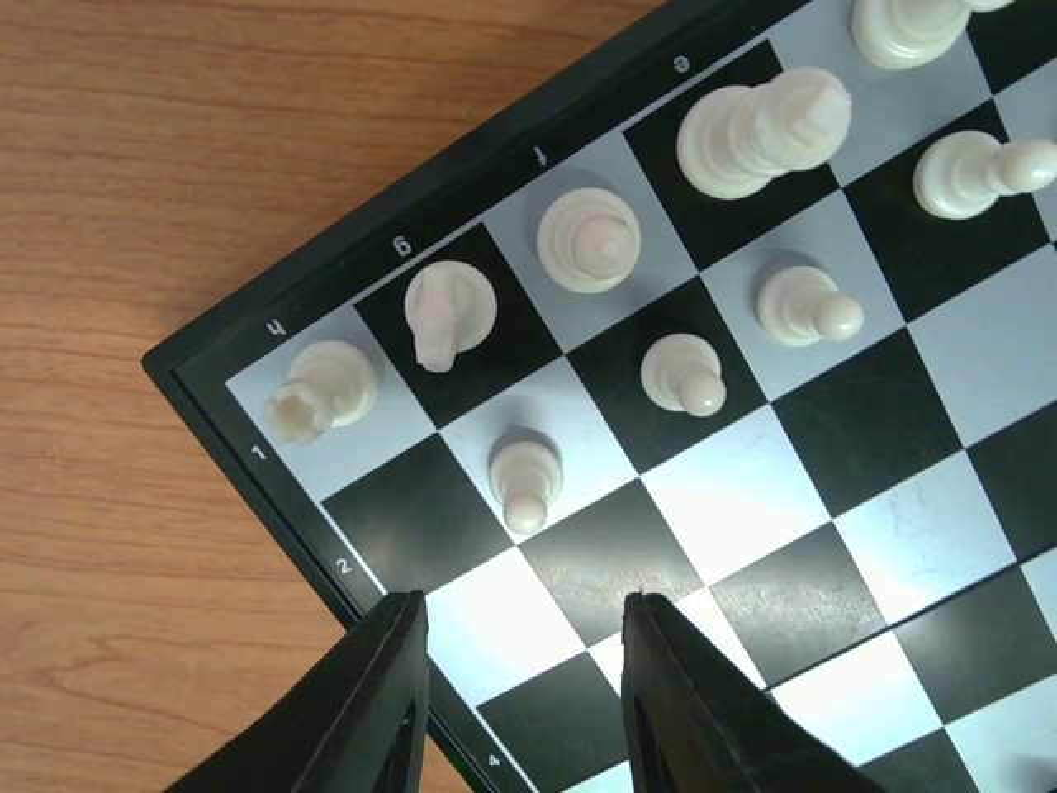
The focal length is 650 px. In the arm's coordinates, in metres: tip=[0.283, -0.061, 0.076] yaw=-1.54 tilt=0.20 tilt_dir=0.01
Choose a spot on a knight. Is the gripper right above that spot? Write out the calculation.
Knight: pixel (448, 311)
Where the gripper would land: (526, 526)
Gap right in the image ~ -0.013 m
Gap up in the image ~ 0.045 m
Image right, in the arm's axes = (cos(yaw), sin(yaw)) = (cos(-1.54), sin(-1.54)) = (0.031, -1.000)
Image up, in the arm's axes = (-sin(yaw), cos(yaw)) = (1.000, 0.031)
Move = gap right * image right + gap up * image up = -0.013 * (0.031, -1.000) + 0.045 * (1.000, 0.031) = (0.045, 0.014) m
New position = tip + move = (0.283, -0.061) + (0.045, 0.014) = (0.328, -0.047) m
Distance to move = sqrt(0.045**2 + 0.014**2) = 0.047 m
Lined up (within 0.02 m)? 0.047 >= 0.02, so no
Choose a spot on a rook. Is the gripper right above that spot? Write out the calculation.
Rook: pixel (319, 390)
Where the gripper would land: (526, 526)
Gap right in the image ~ -0.036 m
Gap up in the image ~ 0.031 m
Image right, in the arm's axes = (cos(yaw), sin(yaw)) = (cos(-1.54), sin(-1.54)) = (0.031, -1.000)
Image up, in the arm's axes = (-sin(yaw), cos(yaw)) = (1.000, 0.031)
Move = gap right * image right + gap up * image up = -0.036 * (0.031, -1.000) + 0.031 * (1.000, 0.031) = (0.030, 0.037) m
New position = tip + move = (0.283, -0.061) + (0.030, 0.037) = (0.313, -0.024) m
Distance to move = sqrt(0.030**2 + 0.037**2) = 0.048 m
Lined up (within 0.02 m)? 0.048 >= 0.02, so no
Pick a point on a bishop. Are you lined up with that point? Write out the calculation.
Bishop: pixel (590, 240)
Where the gripper would land: (526, 526)
Gap right in the image ~ 0.010 m
Gap up in the image ~ 0.056 m
Image right, in the arm's axes = (cos(yaw), sin(yaw)) = (cos(-1.54), sin(-1.54)) = (0.031, -1.000)
Image up, in the arm's axes = (-sin(yaw), cos(yaw)) = (1.000, 0.031)
Move = gap right * image right + gap up * image up = 0.010 * (0.031, -1.000) + 0.056 * (1.000, 0.031) = (0.056, -0.008) m
New position = tip + move = (0.283, -0.061) + (0.056, -0.008) = (0.339, -0.069) m
Distance to move = sqrt(0.056**2 + (-0.008)**2) = 0.057 m
Lined up (within 0.02 m)? 0.057 >= 0.02, so no
